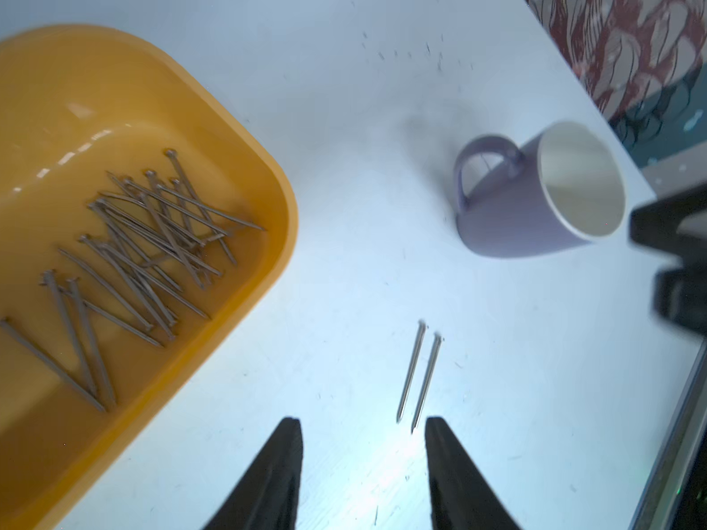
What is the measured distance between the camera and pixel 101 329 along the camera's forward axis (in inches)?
7.49

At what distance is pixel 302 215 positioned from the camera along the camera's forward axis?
0.792ft

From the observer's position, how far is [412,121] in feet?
0.952

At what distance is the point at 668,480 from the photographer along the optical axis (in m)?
0.305

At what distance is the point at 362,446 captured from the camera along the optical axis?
0.732 ft

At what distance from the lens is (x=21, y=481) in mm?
170

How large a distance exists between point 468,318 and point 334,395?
5.32 inches

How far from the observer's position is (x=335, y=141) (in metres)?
0.262

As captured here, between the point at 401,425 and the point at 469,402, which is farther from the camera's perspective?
the point at 469,402

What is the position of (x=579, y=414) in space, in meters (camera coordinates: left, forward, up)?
(-0.222, 0.286, -0.137)

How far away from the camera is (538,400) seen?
275mm

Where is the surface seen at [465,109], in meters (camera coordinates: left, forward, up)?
(-0.120, 0.314, 0.156)

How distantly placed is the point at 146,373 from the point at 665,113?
641 mm

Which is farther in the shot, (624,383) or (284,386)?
(624,383)

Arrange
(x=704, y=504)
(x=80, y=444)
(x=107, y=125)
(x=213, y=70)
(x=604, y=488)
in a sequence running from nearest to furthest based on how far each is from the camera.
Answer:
1. (x=80, y=444)
2. (x=107, y=125)
3. (x=213, y=70)
4. (x=604, y=488)
5. (x=704, y=504)

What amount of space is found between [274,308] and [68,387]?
120mm

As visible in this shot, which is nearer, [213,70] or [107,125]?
[107,125]

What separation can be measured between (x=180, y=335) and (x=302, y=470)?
119 mm

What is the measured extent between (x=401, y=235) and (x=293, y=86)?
15.2 centimetres

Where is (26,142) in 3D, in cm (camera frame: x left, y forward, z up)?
(18.2, 17.5, 6.4)

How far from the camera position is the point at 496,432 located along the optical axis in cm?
25.6

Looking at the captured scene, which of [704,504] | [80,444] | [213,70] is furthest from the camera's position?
[704,504]

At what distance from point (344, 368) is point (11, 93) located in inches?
9.30
